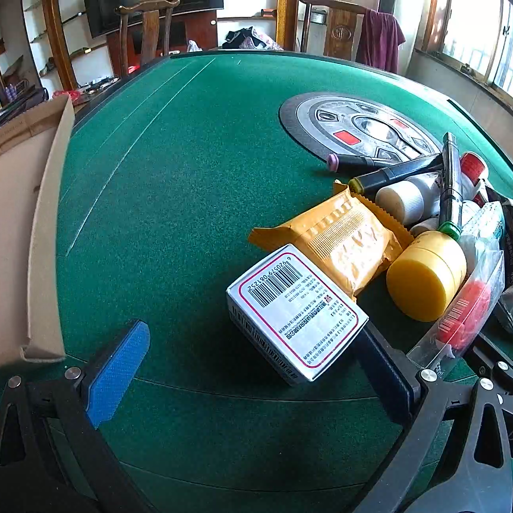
Tell me how long the barcode label at <281, 278> is, end to end.
-> 2.1 cm
How much distance separates the camera from the yellow cylinder?
A. 9.8 cm
B. 14.8 cm
-> A.
Depth of the barcode label at <281, 278> from the viewer?
A. 17.8 cm
B. 5.0 cm
C. 2.7 cm
D. 9.5 cm
-> D.
What distance is the white barcode box from the camera at?
A. 38.4 cm
B. 18.5 cm
C. 8.9 cm
D. 4.3 cm
-> C.
